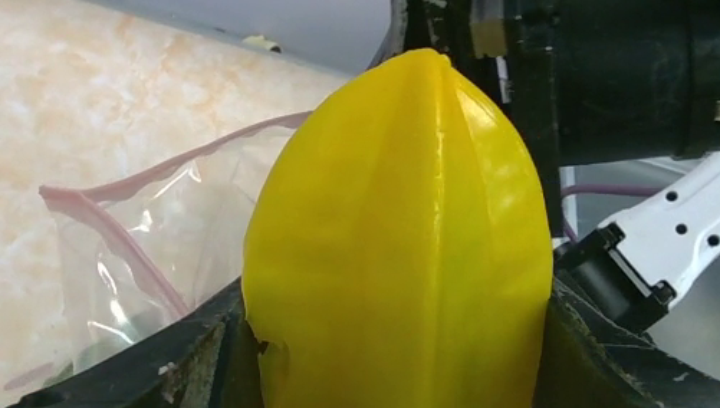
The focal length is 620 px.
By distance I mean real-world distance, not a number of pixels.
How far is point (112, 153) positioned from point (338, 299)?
0.463 m

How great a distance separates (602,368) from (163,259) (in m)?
0.147

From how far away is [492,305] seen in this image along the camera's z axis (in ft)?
0.346

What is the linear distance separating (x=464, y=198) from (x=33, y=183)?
471mm

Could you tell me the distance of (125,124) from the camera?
0.539 m

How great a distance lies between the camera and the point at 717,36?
14.4cm

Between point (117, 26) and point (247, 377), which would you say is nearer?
point (247, 377)

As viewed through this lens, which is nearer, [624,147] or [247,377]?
[247,377]

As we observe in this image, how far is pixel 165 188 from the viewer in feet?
0.642

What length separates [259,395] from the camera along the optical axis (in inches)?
4.88

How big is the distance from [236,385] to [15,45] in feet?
1.812

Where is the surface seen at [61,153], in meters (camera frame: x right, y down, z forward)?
(-0.237, -0.041, 0.509)

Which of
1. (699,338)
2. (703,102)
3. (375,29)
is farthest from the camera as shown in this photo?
(375,29)

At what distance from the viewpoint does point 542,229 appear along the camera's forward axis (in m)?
0.110

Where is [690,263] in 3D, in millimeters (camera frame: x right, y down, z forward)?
(199, 36, 361)

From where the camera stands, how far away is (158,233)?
0.644ft

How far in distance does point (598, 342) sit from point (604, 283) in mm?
302

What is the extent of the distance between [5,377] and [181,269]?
0.928 ft

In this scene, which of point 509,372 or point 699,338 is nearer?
point 509,372

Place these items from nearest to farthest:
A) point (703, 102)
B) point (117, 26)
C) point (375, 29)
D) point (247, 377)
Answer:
point (247, 377) → point (703, 102) → point (117, 26) → point (375, 29)

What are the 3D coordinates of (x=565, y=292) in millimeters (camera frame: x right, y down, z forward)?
(41, 18, 122)

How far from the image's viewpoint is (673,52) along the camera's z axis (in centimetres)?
14.8

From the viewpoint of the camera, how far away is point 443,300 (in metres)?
0.098
